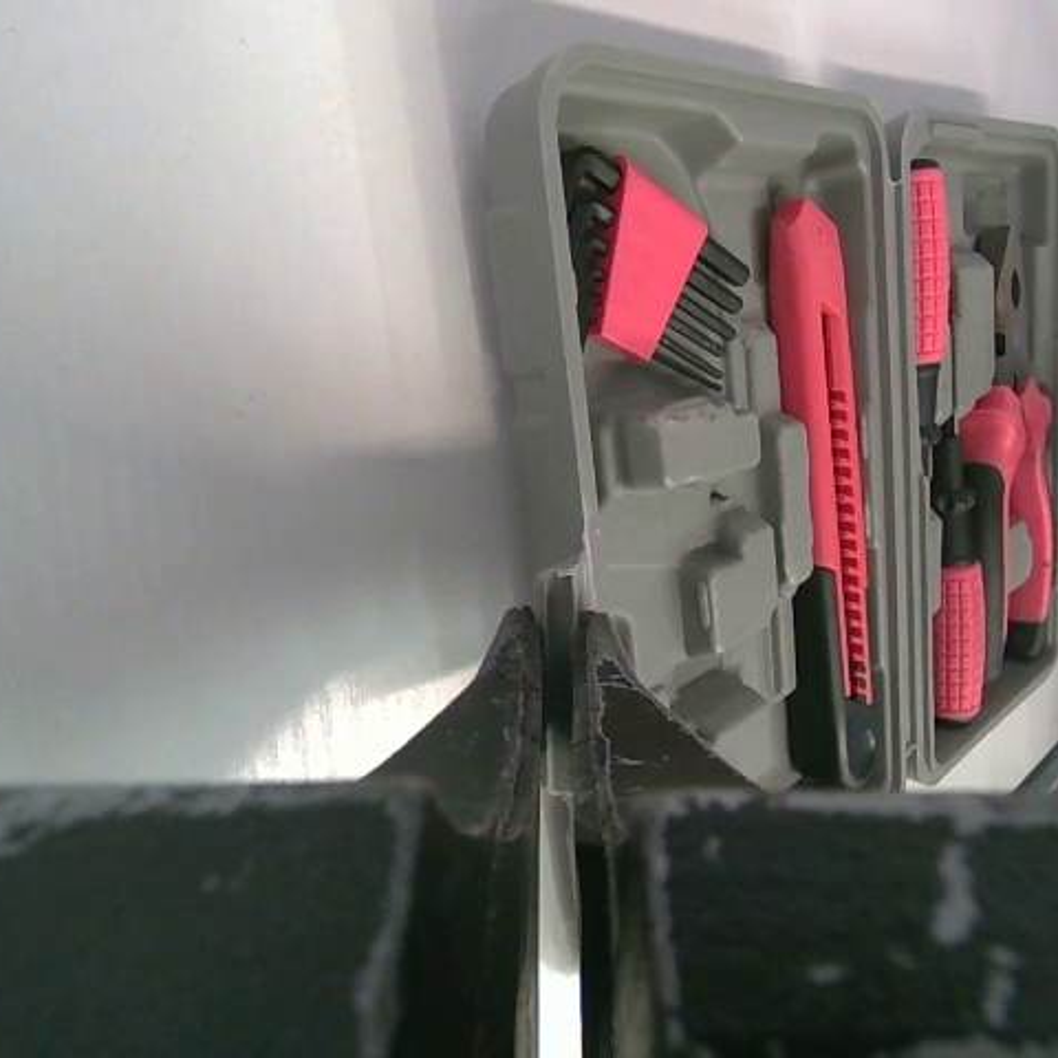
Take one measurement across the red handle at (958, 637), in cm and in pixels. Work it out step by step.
Physical size: about 5.1 cm
Endpoints: (958, 567), (958, 721)
Size in the image = 721 - 567 = 154 px
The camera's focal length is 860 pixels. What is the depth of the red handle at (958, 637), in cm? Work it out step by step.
Depth = focal length * physical size / size in the image = 860 * 5.1 / 154 = 28.5 cm
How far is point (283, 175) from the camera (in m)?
0.129
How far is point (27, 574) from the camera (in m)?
0.109
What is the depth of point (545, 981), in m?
0.183
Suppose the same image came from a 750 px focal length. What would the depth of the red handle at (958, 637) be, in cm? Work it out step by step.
Depth = focal length * physical size / size in the image = 750 * 5.1 / 154 = 24.8 cm
